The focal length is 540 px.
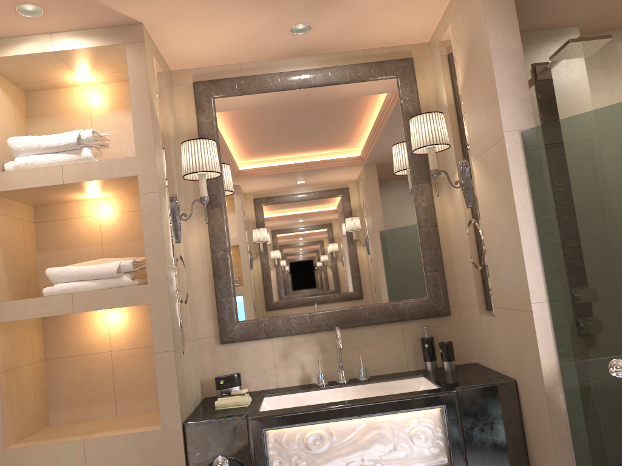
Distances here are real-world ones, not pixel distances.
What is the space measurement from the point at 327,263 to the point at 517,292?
3.05 feet

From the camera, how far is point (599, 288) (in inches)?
172

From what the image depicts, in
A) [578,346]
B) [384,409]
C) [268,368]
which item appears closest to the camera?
[384,409]

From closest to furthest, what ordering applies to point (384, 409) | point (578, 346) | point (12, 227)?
point (384, 409)
point (12, 227)
point (578, 346)

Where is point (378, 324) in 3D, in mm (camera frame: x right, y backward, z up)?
(332, -2640, -451)

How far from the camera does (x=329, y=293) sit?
2.63 m

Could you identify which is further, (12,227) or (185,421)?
(12,227)

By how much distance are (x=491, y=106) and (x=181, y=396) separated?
166 cm

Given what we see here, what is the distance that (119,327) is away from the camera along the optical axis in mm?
2496

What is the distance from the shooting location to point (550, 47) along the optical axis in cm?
280

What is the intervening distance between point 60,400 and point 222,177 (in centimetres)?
127

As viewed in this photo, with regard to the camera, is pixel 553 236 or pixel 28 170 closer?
pixel 28 170

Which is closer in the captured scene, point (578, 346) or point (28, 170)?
point (28, 170)

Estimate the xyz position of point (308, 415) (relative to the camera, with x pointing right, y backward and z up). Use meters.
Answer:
(-0.01, -2.06, -0.70)

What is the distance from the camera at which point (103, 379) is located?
8.11 feet

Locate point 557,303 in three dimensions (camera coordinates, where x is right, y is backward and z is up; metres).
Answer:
(1.86, -4.07, -0.53)

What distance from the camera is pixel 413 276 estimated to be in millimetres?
2649

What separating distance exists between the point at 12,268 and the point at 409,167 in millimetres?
1872

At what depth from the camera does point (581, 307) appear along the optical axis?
433 cm

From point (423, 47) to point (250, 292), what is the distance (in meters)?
1.54

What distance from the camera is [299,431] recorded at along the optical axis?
82.0 inches

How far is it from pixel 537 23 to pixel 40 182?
97.0 inches

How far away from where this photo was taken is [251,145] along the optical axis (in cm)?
270
